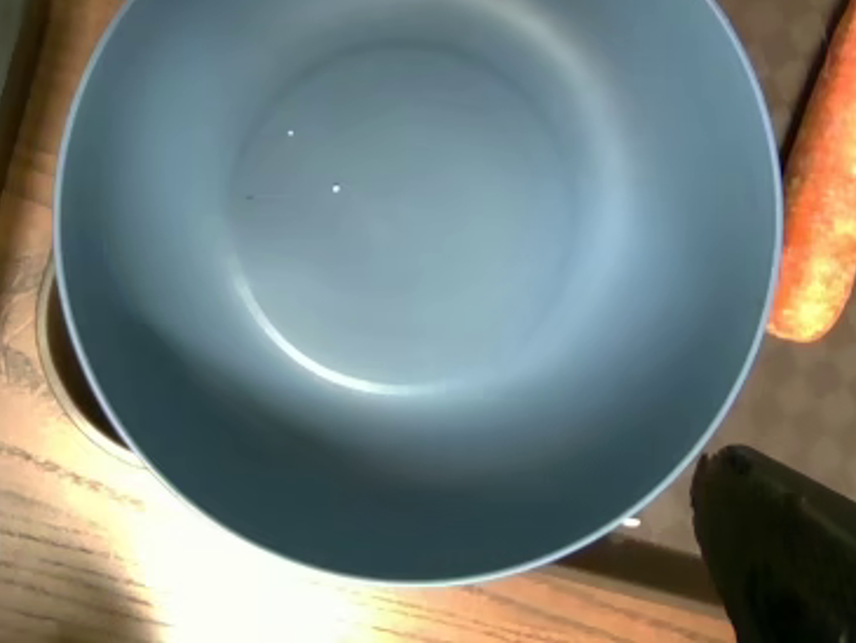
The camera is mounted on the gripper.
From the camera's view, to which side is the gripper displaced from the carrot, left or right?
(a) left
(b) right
(a)
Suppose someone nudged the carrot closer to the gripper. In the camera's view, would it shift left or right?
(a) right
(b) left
(b)
